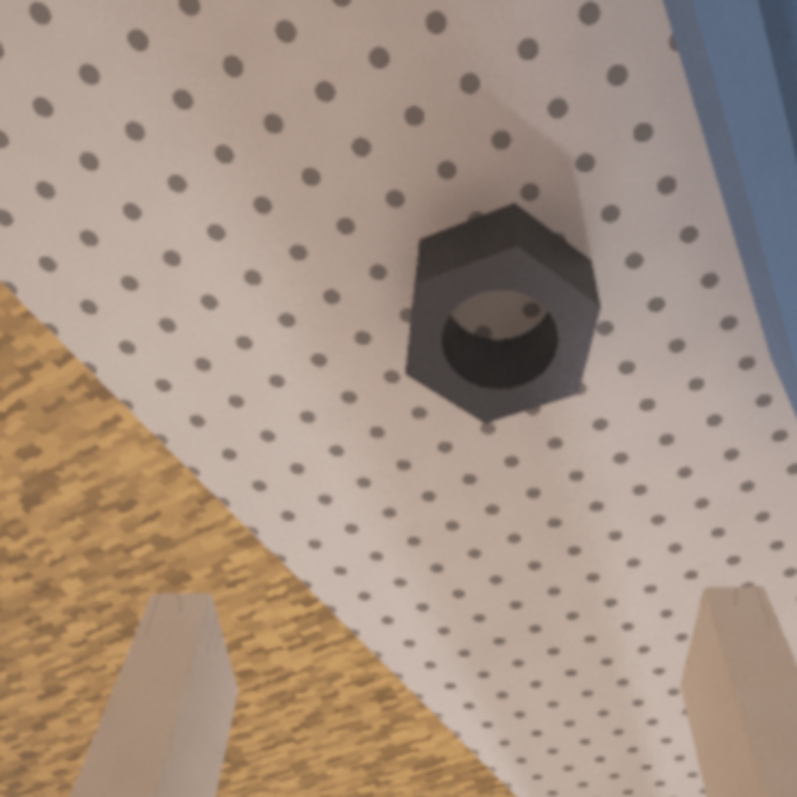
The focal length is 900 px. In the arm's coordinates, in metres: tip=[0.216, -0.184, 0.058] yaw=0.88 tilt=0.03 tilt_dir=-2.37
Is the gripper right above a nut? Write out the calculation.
Nut: at (500, 362)
Going straight down, the gripper lands at: (468, 283)
Error right in the image ≈ 0.008 m
Error up in the image ≈ -0.014 m
Image right, in the arm's axes = (cos(yaw), sin(yaw)) = (cos(0.88), sin(0.88)) = (0.637, 0.771)
Image up, in the arm's axes = (-sin(yaw), cos(yaw)) = (-0.771, 0.637)
Move = error right × image right + error up × image up = 0.008 × (0.637, 0.771) + (-0.014) × (-0.771, 0.637) = (0.016, -0.003) m
Target = tip + move = (0.216, -0.184) + (0.016, -0.003) = (0.232, -0.187) m
Length of the move = √(0.016² + (-0.003)²) = 0.016 m
Lined up (within 0.02 m)? 0.016 < 0.02, so yes
